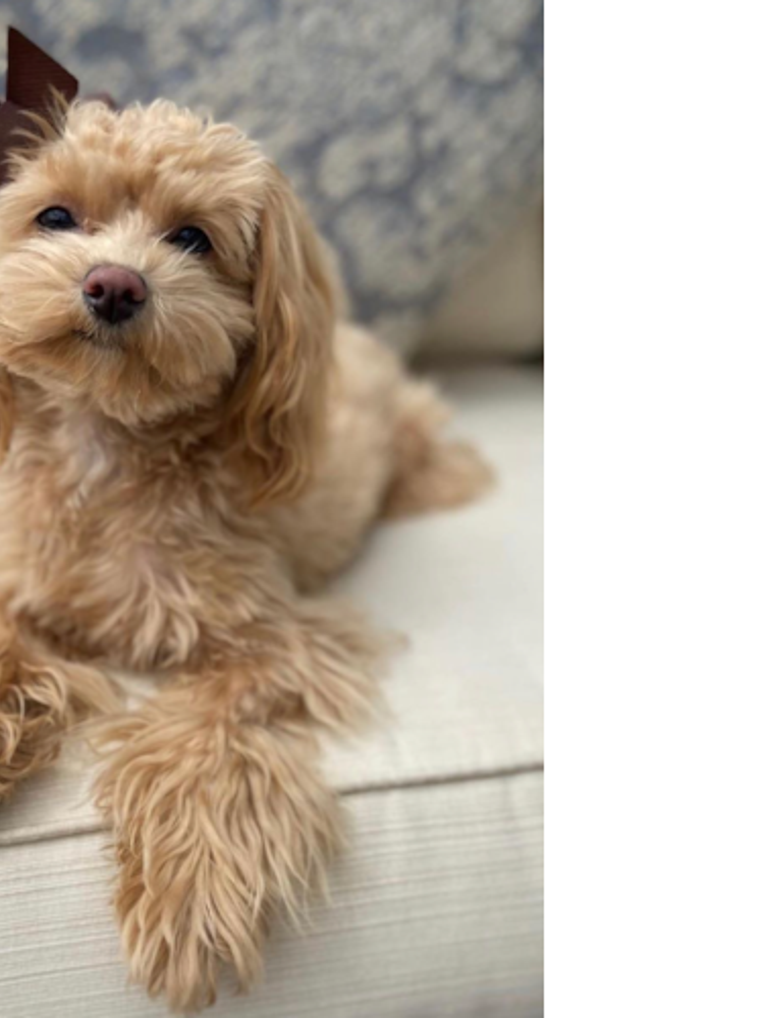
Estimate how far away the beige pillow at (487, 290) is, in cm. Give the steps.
Edges: (530, 207), (530, 354)
True span: about 8.5 cm
Span in pixels = 354 - 207 = 147 px
Focal length: about 1520 px
Depth = focal length * true span / span in pixels = 1520 * 8.5 / 147 = 87.9 cm
